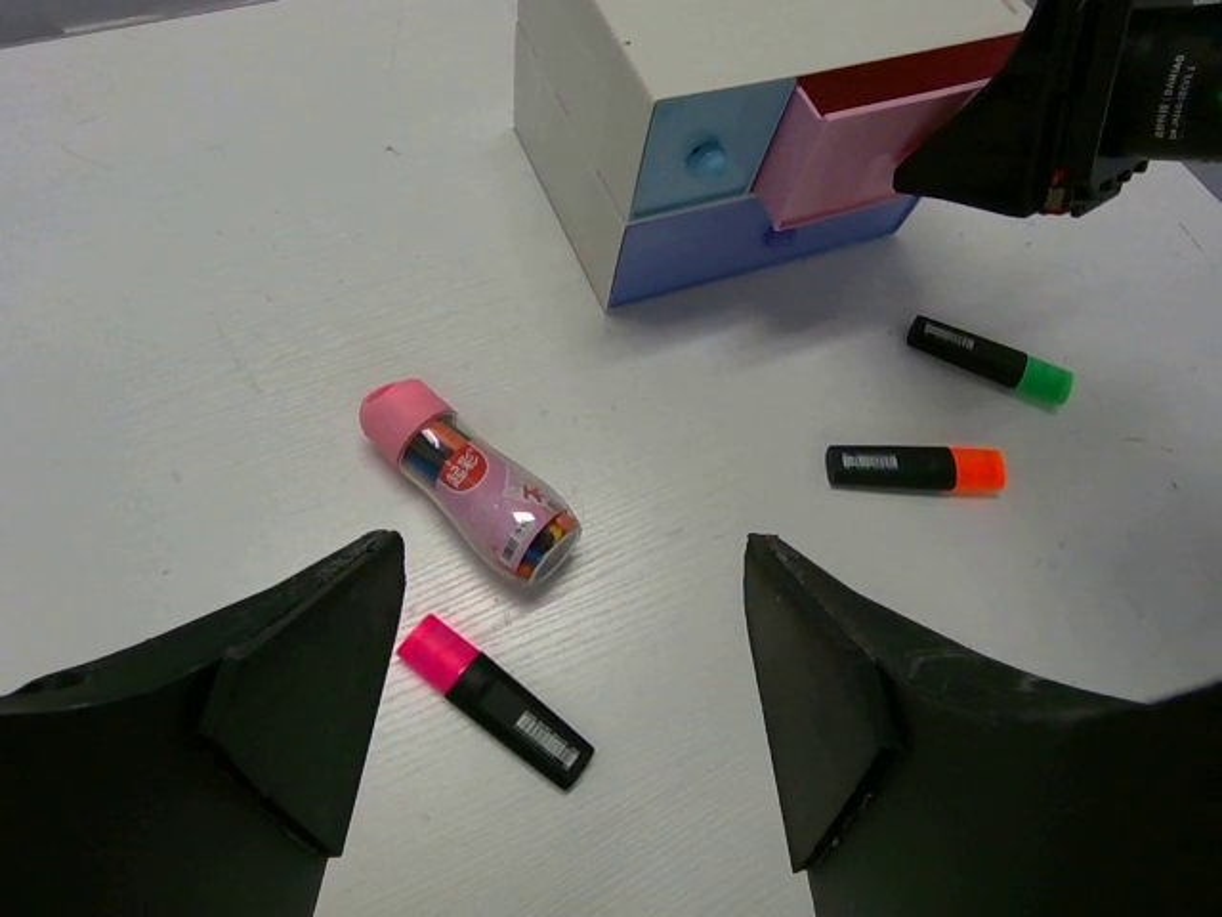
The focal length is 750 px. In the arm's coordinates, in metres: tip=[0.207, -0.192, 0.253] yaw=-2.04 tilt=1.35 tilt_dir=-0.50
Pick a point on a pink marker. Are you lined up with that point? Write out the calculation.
Pink marker: at (472, 682)
Spot straight below the gripper: (510, 716)
Error right in the image ≈ -0.019 m
Error up in the image ≈ 0.015 m
Image right, in the arm's axes = (cos(yaw), sin(yaw)) = (cos(-2.04), sin(-2.04)) = (-0.452, -0.892)
Image up, in the arm's axes = (-sin(yaw), cos(yaw)) = (0.892, -0.452)
Move = error right · image right + error up · image up = -0.019 · (-0.452, -0.892) + 0.015 · (0.892, -0.452) = (0.022, 0.010) m
Target = tip + move = (0.207, -0.192) + (0.022, 0.010) = (0.229, -0.182) m
Distance to move = √(0.022² + 0.010²) = 0.024 m
Lined up (within 0.02 m)? 0.024 ≥ 0.02, so no
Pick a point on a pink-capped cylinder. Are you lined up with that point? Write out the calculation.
Pink-capped cylinder: at (510, 516)
Spot straight below the gripper: (510, 716)
Error right in the image ≈ -0.007 m
Error up in the image ≈ 0.089 m
Image right, in the arm's axes = (cos(yaw), sin(yaw)) = (cos(-2.04), sin(-2.04)) = (-0.452, -0.892)
Image up, in the arm's axes = (-sin(yaw), cos(yaw)) = (0.892, -0.452)
Move = error right · image right + error up · image up = -0.007 · (-0.452, -0.892) + 0.089 · (0.892, -0.452) = (0.083, -0.034) m
Target = tip + move = (0.207, -0.192) + (0.083, -0.034) = (0.290, -0.226) m
Distance to move = √(0.083² + (-0.034)²) = 0.090 m
Lined up (within 0.02 m)? 0.090 ≥ 0.02, so no
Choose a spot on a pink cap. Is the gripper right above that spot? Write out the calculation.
Pink cap: at (396, 411)
Spot straight below the gripper: (510, 716)
Error right in the image ≈ -0.068 m
Error up in the image ≈ 0.144 m
Image right, in the arm's axes = (cos(yaw), sin(yaw)) = (cos(-2.04), sin(-2.04)) = (-0.452, -0.892)
Image up, in the arm's axes = (-sin(yaw), cos(yaw)) = (0.892, -0.452)
Move = error right · image right + error up · image up = -0.068 · (-0.452, -0.892) + 0.144 · (0.892, -0.452) = (0.159, -0.004) m
Target = tip + move = (0.207, -0.192) + (0.159, -0.004) = (0.366, -0.196) m
Distance to move = √(0.159² + (-0.004)²) = 0.159 m
Lined up (within 0.02 m)? 0.159 ≥ 0.02, so no
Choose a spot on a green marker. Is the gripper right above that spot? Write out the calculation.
Green marker: at (1037, 381)
Spot straight below the gripper: (510, 716)
Error right in the image ≈ 0.320 m
Error up in the image ≈ 0.211 m
Image right, in the arm's axes = (cos(yaw), sin(yaw)) = (cos(-2.04), sin(-2.04)) = (-0.452, -0.892)
Image up, in the arm's axes = (-sin(yaw), cos(yaw)) = (0.892, -0.452)
Move = error right · image right + error up · image up = 0.320 · (-0.452, -0.892) + 0.211 · (0.892, -0.452) = (0.044, -0.381) m
Target = tip + move = (0.207, -0.192) + (0.044, -0.381) = (0.251, -0.573) m
Distance to move = √(0.044² + (-0.381)²) = 0.384 m
Lined up (within 0.02 m)? 0.384 ≥ 0.02, so no
